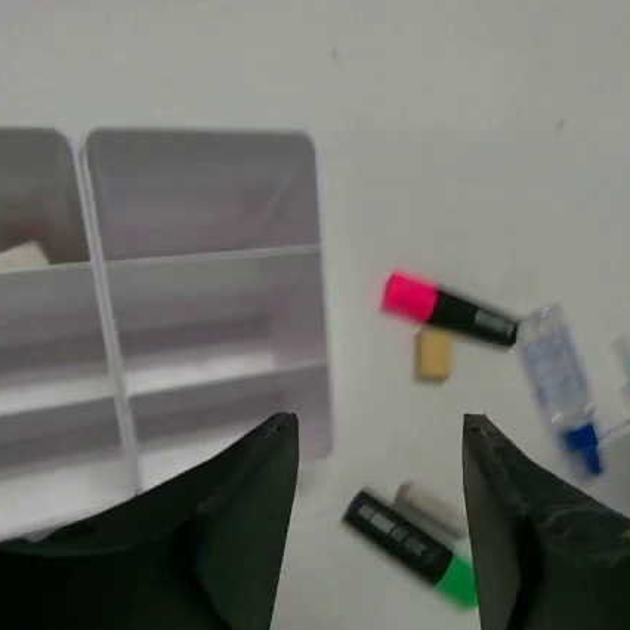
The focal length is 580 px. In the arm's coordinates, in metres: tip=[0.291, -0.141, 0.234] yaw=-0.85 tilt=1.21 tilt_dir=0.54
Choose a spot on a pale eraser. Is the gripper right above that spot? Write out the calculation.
Pale eraser: at (22, 255)
Spot straight below the gripper: (237, 484)
Offset right in the picture ≈ -0.118 m
Offset up in the picture ≈ 0.098 m
Picture right, in the arm's axes = (cos(yaw), sin(yaw)) = (cos(-0.85), sin(-0.85)) = (0.660, -0.751)
Picture up, in the arm's axes = (-sin(yaw), cos(yaw)) = (0.751, 0.660)
Move = offset right * picture right + offset up * picture up = -0.118 * (0.660, -0.751) + 0.098 * (0.751, 0.660) = (-0.004, 0.153) m
Target = tip + move = (0.291, -0.141) + (-0.004, 0.153) = (0.287, 0.012) m
Distance to move = sqrt((-0.004)^2 + 0.153^2) = 0.153 m
Lined up (within 0.02 m)? 0.153 >= 0.02, so no
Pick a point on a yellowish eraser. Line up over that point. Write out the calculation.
Yellowish eraser: at (434, 343)
Spot straight below the gripper: (237, 484)
Offset right in the picture ≈ 0.124 m
Offset up in the picture ≈ 0.099 m
Picture right, in the arm's axes = (cos(yaw), sin(yaw)) = (cos(-0.85), sin(-0.85)) = (0.660, -0.751)
Picture up, in the arm's axes = (-sin(yaw), cos(yaw)) = (0.751, 0.660)
Move = offset right * picture right + offset up * picture up = 0.124 * (0.660, -0.751) + 0.099 * (0.751, 0.660) = (0.156, -0.028) m
Target = tip + move = (0.291, -0.141) + (0.156, -0.028) = (0.447, -0.169) m
Distance to move = sqrt(0.156^2 + (-0.028)^2) = 0.158 m
Lined up already (within 0.02 m)? 0.158 >= 0.02, so no
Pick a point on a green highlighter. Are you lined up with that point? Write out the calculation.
Green highlighter: at (395, 525)
Spot straight below the gripper: (237, 484)
Offset right in the picture ≈ 0.096 m
Offset up in the picture ≈ -0.024 m
Picture right, in the arm's axes = (cos(yaw), sin(yaw)) = (cos(-0.85), sin(-0.85)) = (0.660, -0.751)
Picture up, in the arm's axes = (-sin(yaw), cos(yaw)) = (0.751, 0.660)
Move = offset right * picture right + offset up * picture up = 0.096 * (0.660, -0.751) + (-0.024) * (0.751, 0.660) = (0.045, -0.088) m
Target = tip + move = (0.291, -0.141) + (0.045, -0.088) = (0.336, -0.229) m
Distance to move = sqrt(0.045^2 + (-0.088)^2) = 0.099 m
Lined up (within 0.02 m)? 0.099 >= 0.02, so no
